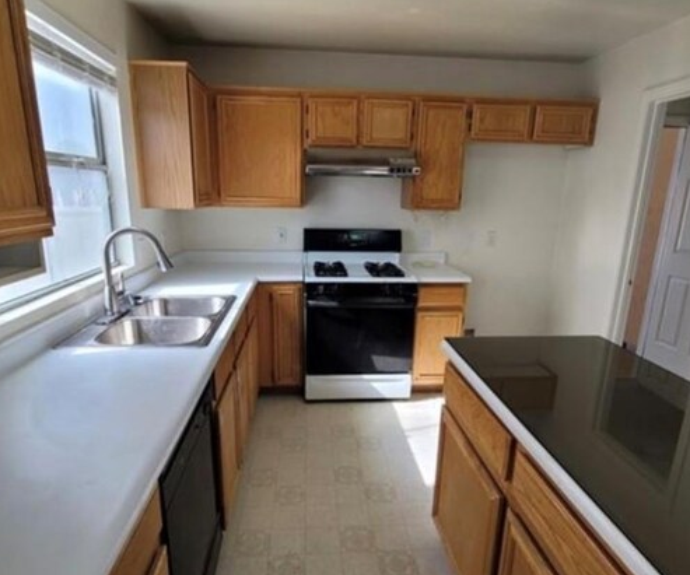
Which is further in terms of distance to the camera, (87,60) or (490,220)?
(490,220)

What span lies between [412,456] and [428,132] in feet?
7.07

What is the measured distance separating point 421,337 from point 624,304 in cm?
137

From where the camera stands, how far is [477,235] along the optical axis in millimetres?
3466

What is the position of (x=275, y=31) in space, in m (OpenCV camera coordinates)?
(-0.46, -1.68, 2.65)

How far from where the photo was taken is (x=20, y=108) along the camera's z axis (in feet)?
2.94

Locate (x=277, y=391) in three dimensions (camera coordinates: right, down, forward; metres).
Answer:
(-0.51, 0.77, 3.09)

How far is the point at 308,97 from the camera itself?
9.10 feet

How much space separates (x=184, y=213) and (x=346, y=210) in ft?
4.17

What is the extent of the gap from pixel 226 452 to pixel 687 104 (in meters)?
3.84

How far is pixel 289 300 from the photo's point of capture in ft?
9.33

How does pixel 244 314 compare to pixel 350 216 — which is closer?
pixel 244 314

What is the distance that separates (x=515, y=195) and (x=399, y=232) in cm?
101

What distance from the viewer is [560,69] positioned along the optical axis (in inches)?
129

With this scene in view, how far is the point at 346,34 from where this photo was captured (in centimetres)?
269

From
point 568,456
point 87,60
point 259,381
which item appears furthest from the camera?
point 259,381

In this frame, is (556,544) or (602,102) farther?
(602,102)

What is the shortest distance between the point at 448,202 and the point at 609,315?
1352mm

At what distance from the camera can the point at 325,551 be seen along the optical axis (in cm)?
178

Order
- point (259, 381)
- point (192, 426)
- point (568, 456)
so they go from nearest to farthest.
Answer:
point (568, 456) → point (192, 426) → point (259, 381)

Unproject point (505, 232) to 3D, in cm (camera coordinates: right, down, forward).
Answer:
(132, -45, 349)

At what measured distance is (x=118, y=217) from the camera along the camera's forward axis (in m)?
2.21

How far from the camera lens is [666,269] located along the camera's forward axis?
11.2 ft
